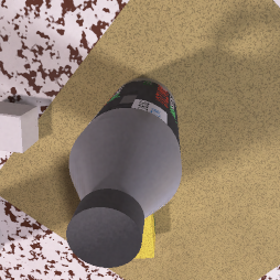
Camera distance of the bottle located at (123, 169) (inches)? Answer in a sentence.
Relative to the camera, the bottle located at (123, 169) sits at a depth of 5.1 inches.
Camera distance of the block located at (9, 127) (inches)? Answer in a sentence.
Relative to the camera, the block located at (9, 127) sits at a depth of 10.3 inches.
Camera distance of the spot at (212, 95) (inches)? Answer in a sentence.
Relative to the camera, the spot at (212, 95) sits at a depth of 10.6 inches.
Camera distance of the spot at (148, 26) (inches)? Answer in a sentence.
Relative to the camera, the spot at (148, 26) sits at a depth of 9.9 inches.
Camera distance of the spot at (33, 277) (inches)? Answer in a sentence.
Relative to the camera, the spot at (33, 277) sits at a depth of 15.2 inches.
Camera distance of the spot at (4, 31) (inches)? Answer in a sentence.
Relative to the camera, the spot at (4, 31) sits at a depth of 10.6 inches.
